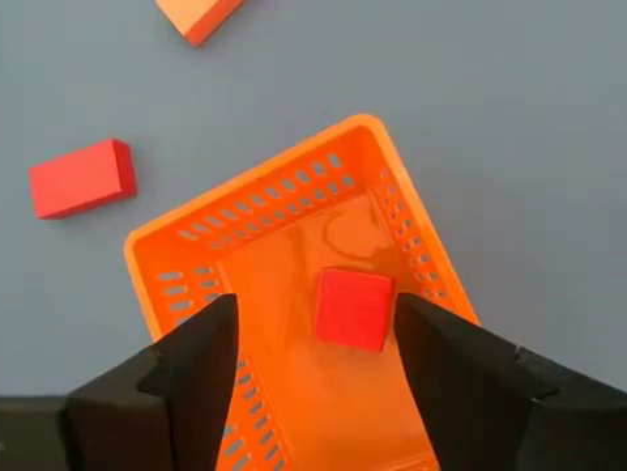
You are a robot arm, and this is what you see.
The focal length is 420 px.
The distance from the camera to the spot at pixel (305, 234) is 0.20 m.
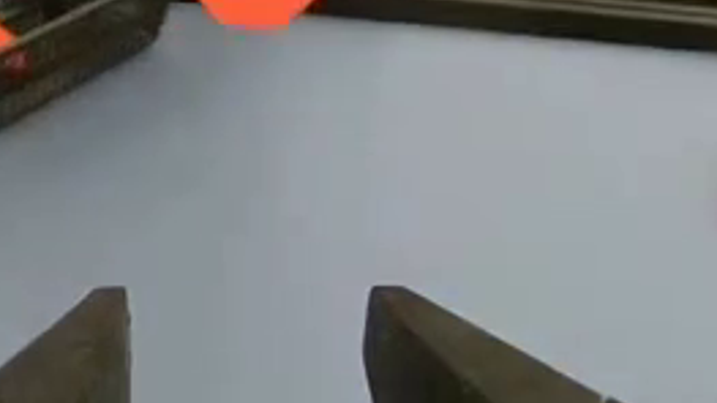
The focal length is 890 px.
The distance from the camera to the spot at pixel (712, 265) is 0.41 m.
